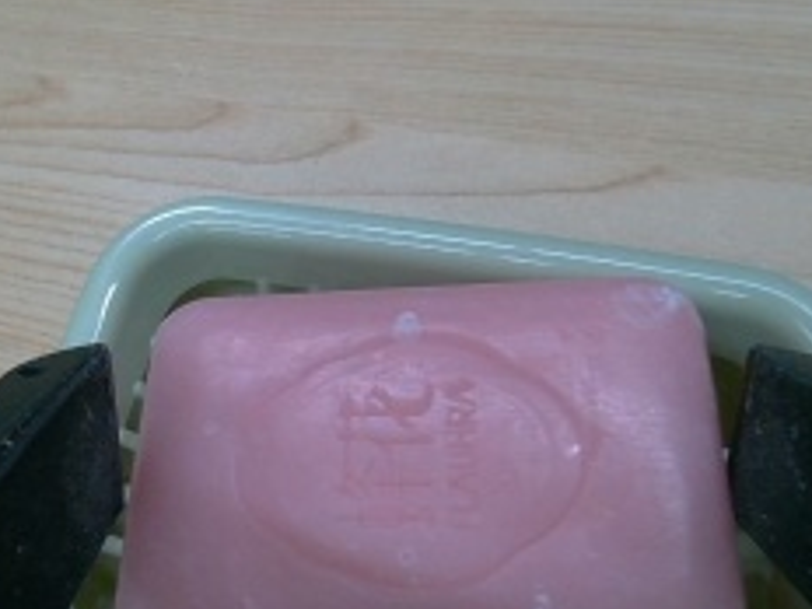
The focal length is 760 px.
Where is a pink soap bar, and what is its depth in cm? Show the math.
Position in the image: (428, 509)
Edges: (134, 490), (726, 490)
Size in the image = 726 - 134 = 592 px
Physical size ~ 6.6 cm
Depth = focal length * physical size / size in the image = 760 * 6.6 / 592 = 8.5 cm
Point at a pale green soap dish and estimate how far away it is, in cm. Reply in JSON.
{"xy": [218, 246], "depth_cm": 13.4}
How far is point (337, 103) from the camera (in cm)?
17.6
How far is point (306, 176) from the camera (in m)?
0.169
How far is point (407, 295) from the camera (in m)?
0.097
